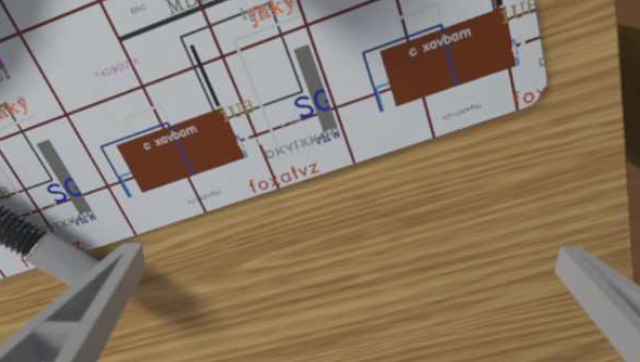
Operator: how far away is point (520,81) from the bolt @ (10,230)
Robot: Point (520,81) lies at a distance from the bolt @ (10,230) of about 28.4 cm.
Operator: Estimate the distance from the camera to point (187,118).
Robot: In this image, the depth of point (187,118) is roughly 25.3 cm.
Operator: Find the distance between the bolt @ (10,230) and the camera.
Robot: The depth of the bolt @ (10,230) is 25.4 cm.
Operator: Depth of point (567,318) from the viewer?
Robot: The z-distance from the camera to point (567,318) is 32.7 cm.
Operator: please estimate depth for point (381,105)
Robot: The distance between the camera and point (381,105) comes out to 25.4 cm.
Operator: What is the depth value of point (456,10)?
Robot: The camera is separated from point (456,10) by 23.5 cm.
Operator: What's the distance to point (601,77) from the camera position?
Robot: The scene depth at point (601,77) is 25.6 cm.
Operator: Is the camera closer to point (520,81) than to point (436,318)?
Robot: yep
